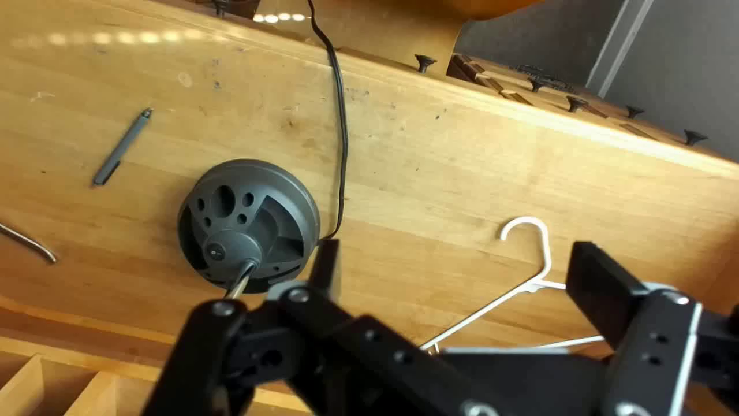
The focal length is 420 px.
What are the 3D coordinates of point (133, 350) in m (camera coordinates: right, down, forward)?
(-0.370, 0.217, 0.654)

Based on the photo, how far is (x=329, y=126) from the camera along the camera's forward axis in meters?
0.505

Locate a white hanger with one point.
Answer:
(544, 248)

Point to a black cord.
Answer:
[343, 133]

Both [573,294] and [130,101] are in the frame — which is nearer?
[573,294]

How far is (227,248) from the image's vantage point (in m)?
0.477

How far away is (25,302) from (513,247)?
28.60 inches

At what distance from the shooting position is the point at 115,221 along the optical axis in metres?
0.575

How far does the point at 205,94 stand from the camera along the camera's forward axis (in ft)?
1.614

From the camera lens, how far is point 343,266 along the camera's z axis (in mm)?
599

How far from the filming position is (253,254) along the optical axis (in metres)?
0.481

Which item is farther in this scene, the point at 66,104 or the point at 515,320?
the point at 515,320

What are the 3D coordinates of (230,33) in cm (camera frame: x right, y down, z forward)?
(-15.6, -19.4, 46.4)

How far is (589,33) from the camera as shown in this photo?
4.658 feet

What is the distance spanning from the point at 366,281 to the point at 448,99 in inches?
10.96

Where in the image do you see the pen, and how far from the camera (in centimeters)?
(123, 147), 52.0 centimeters

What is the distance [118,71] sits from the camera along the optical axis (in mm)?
483

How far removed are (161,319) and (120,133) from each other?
0.968ft

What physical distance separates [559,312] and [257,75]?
527 millimetres

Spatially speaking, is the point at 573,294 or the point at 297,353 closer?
the point at 297,353
